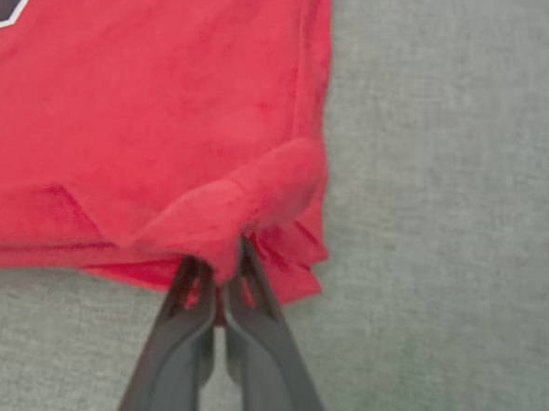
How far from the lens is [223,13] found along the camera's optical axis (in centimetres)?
19.4

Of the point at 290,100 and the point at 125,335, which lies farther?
the point at 290,100

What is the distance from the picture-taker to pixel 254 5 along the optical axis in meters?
0.20

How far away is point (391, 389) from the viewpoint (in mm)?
136

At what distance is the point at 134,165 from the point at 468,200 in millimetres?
116

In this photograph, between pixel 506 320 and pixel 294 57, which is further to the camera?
pixel 294 57

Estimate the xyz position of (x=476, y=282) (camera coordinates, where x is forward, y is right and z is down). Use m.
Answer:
(0.151, 0.063, 0.025)

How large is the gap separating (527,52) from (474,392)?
138 mm

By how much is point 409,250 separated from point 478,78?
0.266 ft

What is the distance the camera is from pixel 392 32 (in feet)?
0.65

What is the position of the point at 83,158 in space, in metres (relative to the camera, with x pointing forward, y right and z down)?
(0.162, -0.071, -0.018)

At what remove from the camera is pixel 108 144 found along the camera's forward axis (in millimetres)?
165

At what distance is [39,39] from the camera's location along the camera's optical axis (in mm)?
189

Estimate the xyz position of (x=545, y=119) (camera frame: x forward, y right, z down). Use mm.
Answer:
(182, 99, -32)

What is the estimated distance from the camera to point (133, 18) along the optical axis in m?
0.20

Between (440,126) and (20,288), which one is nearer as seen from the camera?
(20,288)

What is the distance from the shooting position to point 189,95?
176 millimetres

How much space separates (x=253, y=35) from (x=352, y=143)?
0.06 metres

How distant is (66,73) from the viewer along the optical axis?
181mm

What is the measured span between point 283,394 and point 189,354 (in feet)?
0.06

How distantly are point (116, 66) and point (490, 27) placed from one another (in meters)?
0.16
